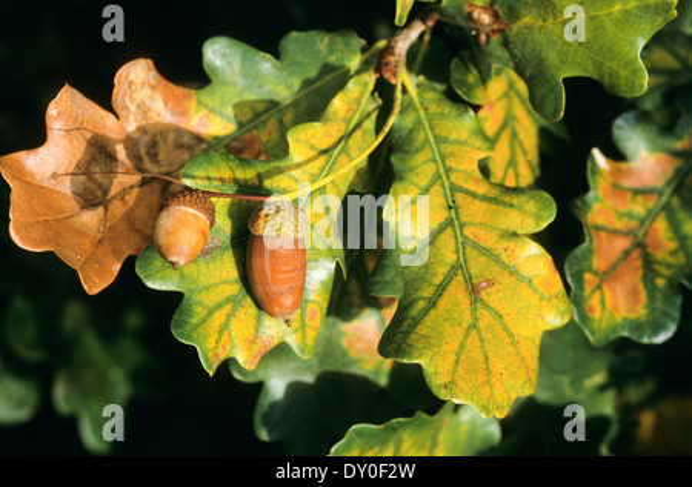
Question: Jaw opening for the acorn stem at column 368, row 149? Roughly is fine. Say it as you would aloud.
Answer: Two millimetres

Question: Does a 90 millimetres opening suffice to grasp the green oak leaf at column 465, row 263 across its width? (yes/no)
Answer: Yes

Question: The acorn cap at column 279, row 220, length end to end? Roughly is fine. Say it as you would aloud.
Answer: Fourteen millimetres

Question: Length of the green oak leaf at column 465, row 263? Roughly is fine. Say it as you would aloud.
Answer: Eighty-seven millimetres

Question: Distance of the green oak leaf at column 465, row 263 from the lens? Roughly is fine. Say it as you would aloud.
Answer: Two hundred eighty-four millimetres

